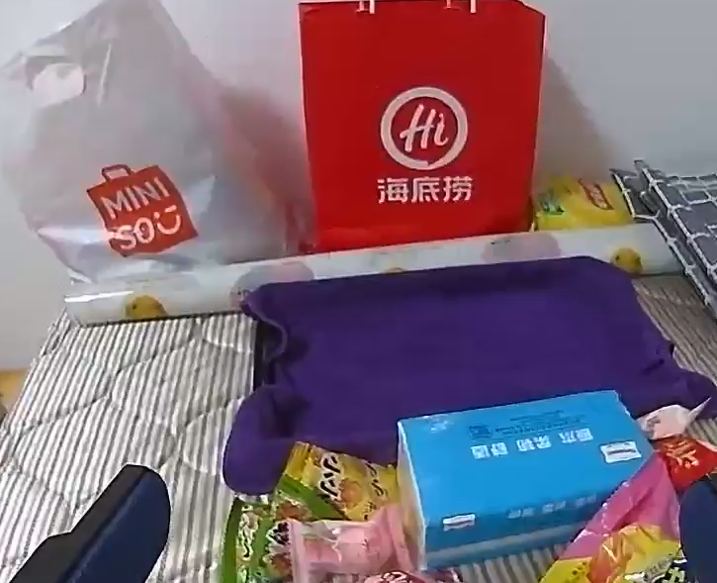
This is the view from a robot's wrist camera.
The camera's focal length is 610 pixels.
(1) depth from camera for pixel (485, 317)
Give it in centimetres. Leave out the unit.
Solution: 56.0
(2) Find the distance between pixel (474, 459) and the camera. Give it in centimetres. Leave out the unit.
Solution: 34.6
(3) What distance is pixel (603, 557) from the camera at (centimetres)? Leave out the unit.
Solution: 29.2
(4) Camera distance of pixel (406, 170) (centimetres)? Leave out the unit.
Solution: 59.6
